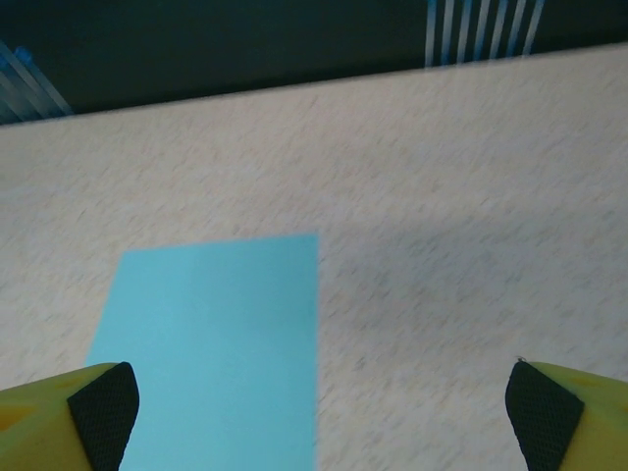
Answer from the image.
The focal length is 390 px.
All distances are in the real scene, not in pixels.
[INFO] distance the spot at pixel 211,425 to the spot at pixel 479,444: 0.18 m.
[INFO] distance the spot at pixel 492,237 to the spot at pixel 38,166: 0.54 m.
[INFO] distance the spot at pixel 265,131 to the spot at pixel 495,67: 0.27 m.
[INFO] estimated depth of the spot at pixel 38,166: 0.49 m.
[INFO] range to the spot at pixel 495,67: 0.43 m.
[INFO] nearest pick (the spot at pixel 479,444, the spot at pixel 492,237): The spot at pixel 479,444.
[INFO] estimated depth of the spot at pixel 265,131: 0.44 m.
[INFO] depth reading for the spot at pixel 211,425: 0.27 m.
